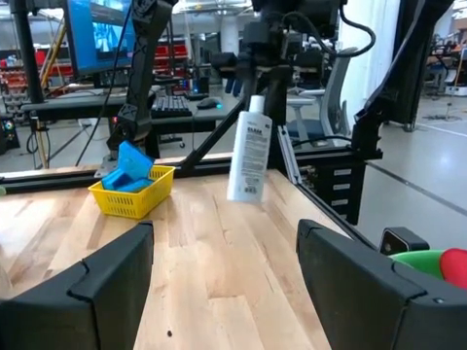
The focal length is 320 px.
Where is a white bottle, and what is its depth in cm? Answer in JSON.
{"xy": [251, 151], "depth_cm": 51.5}
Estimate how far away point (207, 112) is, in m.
1.306
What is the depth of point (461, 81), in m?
5.158
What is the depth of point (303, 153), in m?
0.841
